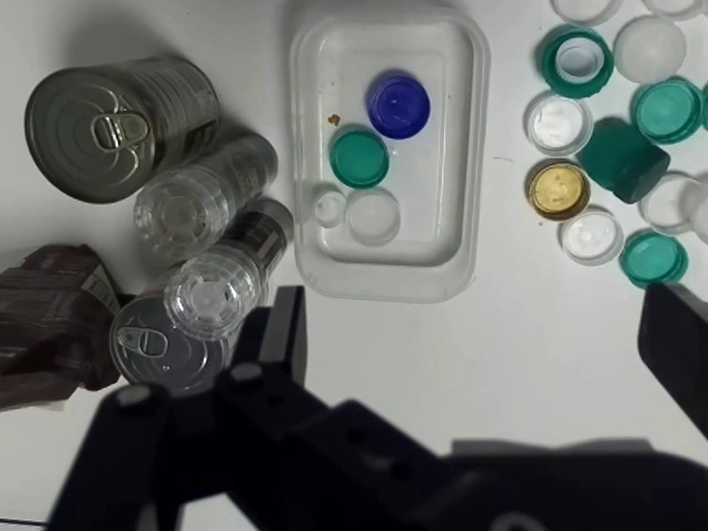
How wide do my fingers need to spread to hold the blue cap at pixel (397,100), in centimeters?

Somewhere near 4.1 cm.

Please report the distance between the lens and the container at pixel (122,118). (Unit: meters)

About 0.327 m.

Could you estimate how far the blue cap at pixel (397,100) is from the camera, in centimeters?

40.3 cm or so.

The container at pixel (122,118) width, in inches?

I'd estimate 2.7 in.

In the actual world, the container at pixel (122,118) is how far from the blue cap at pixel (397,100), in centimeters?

Approximately 17.2 cm.

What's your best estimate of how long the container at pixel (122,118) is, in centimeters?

I make the container at pixel (122,118) about 11.6 cm.

